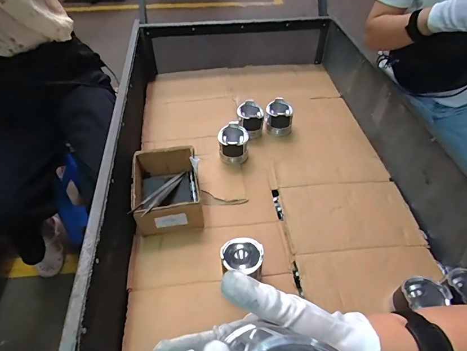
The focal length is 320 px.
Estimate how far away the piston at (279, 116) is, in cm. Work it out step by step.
Edge pixels: (279, 97), (279, 136)
True size ≈ 12.3 cm
Apparent size = 136 - 97 = 39 px
Distance = focal length * true size / apparent size = 320 * 12.3 / 39 = 100.9 cm
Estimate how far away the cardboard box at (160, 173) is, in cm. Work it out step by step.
Edge pixels: (166, 148), (166, 233)
True size ≈ 20.7 cm
Apparent size = 233 - 148 = 85 px
Distance = focal length * true size / apparent size = 320 * 20.7 / 85 = 77.9 cm
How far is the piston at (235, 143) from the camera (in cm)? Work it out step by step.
Edge pixels: (233, 122), (233, 164)
True size ≈ 12.2 cm
Apparent size = 164 - 122 = 42 px
Distance = focal length * true size / apparent size = 320 * 12.2 / 42 = 93.0 cm
